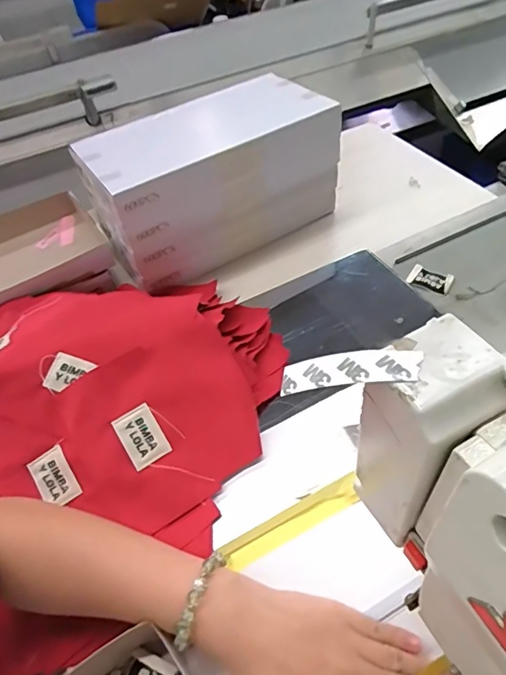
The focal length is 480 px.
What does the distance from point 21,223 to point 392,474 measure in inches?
24.53

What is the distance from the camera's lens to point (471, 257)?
23.69 inches

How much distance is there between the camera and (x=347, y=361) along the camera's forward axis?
0.20 meters

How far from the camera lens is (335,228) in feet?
2.26

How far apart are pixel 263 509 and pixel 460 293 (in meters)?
0.34

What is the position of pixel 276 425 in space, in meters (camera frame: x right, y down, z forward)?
(0.022, 0.085, 0.460)

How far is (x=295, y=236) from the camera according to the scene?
679mm

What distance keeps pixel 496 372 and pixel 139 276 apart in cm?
48.2

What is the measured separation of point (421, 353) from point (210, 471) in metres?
0.28

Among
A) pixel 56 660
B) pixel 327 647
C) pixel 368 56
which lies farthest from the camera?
pixel 368 56

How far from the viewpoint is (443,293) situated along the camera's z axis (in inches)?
22.22

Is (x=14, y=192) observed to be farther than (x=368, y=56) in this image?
No

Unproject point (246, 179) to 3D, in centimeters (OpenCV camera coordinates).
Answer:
(-0.7, -18.9, 57.0)

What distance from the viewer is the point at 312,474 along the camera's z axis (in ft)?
1.39

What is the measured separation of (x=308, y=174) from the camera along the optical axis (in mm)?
636

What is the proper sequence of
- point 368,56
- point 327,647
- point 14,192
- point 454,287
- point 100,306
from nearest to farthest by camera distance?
point 327,647
point 100,306
point 454,287
point 14,192
point 368,56

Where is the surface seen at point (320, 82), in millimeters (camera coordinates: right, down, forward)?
(181, -682, 1271)

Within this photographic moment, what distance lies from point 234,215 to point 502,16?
1.28 metres

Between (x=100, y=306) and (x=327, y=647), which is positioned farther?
(x=100, y=306)

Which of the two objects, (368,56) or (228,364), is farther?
(368,56)

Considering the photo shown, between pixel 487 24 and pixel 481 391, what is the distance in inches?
62.22

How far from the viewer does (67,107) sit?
40.29 inches

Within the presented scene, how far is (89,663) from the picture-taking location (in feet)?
1.03
